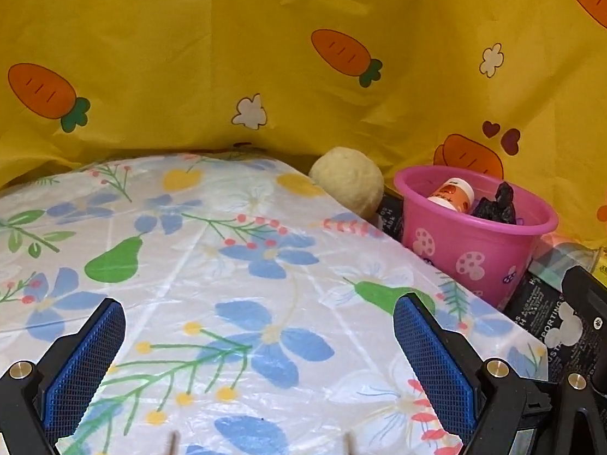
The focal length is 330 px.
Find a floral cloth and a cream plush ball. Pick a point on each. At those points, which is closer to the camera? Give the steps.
Floral cloth: pixel (262, 377), depth ≈ 21.8 cm
Cream plush ball: pixel (344, 173), depth ≈ 55.5 cm
Compare the depths: 21.8 < 55.5
Answer: floral cloth
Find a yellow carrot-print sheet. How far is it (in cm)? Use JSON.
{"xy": [495, 17], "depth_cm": 42.1}
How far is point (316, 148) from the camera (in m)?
0.641
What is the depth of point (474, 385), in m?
0.059
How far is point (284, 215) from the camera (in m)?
0.432
